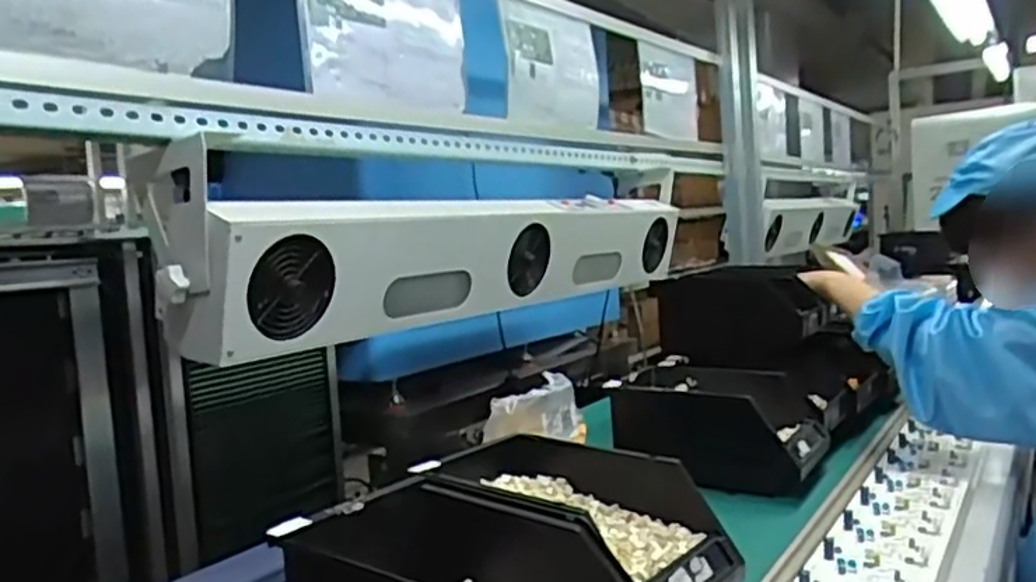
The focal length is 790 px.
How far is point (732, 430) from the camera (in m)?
0.97
